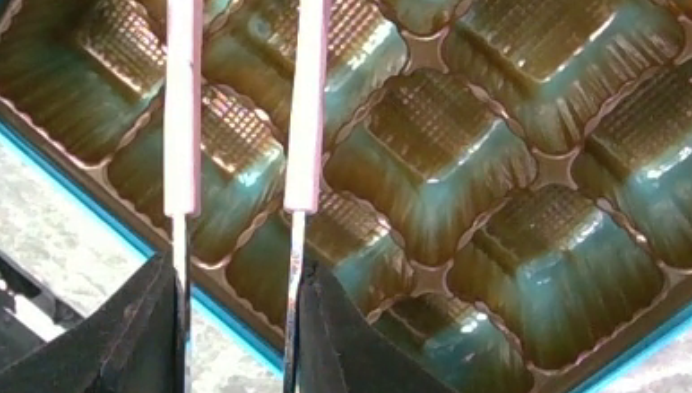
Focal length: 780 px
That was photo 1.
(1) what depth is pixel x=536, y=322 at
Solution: Somewhere near 23.1 centimeters.
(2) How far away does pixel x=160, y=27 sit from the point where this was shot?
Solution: It's about 22.8 centimeters away.
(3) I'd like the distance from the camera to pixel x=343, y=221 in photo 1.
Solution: That's 25.5 centimeters.
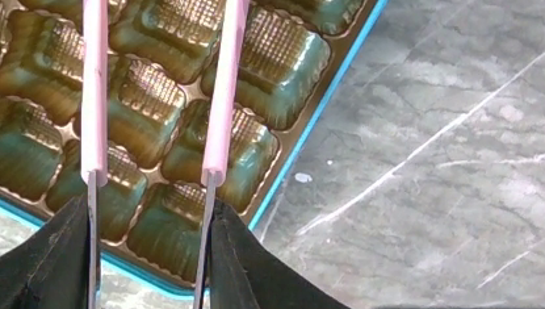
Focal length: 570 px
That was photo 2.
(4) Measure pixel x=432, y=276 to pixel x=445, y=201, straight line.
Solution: The distance is about 4.3 centimeters.
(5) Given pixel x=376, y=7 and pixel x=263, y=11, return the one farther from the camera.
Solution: The farther one is pixel x=263, y=11.
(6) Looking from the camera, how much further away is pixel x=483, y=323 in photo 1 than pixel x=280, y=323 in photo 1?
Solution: Estimated 3.6 centimeters.
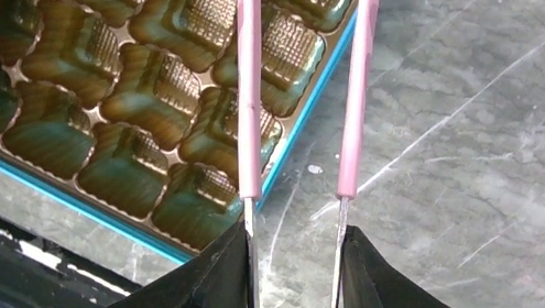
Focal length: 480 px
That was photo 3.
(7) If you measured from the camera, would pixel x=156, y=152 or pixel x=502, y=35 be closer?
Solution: Pixel x=502, y=35 is the nearer one.
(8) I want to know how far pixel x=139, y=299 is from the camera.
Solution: It's about 8.7 centimeters away.
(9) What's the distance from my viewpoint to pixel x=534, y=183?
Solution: Roughly 25.4 centimeters.
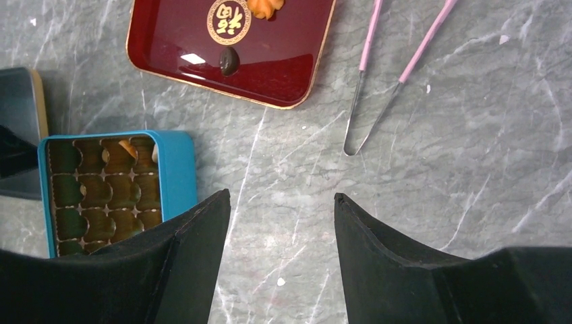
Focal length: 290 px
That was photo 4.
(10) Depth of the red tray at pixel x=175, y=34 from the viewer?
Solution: The depth is 35.3 centimeters.
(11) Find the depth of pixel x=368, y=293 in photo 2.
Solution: It's roughly 32.0 centimeters from the lens.
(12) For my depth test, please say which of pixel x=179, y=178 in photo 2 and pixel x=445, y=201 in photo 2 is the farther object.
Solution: Looks like pixel x=445, y=201 in photo 2.
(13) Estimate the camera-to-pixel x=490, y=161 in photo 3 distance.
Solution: The depth is 25.6 centimeters.
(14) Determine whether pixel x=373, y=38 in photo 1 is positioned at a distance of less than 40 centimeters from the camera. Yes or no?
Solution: yes
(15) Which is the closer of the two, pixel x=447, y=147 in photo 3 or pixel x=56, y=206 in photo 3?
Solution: Pixel x=447, y=147 in photo 3 is closer to the camera.
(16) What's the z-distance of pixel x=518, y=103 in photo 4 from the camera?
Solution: The camera is 26.4 centimeters from pixel x=518, y=103 in photo 4.
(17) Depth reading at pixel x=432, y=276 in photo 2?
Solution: Close to 31.4 centimeters.
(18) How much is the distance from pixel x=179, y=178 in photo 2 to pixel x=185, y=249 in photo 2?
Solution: Just about 4.7 centimeters.
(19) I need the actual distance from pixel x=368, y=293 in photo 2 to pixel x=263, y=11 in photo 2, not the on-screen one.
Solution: I get 16.1 centimeters.
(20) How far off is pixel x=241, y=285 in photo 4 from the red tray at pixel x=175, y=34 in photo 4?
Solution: Around 31.7 centimeters, point to point.
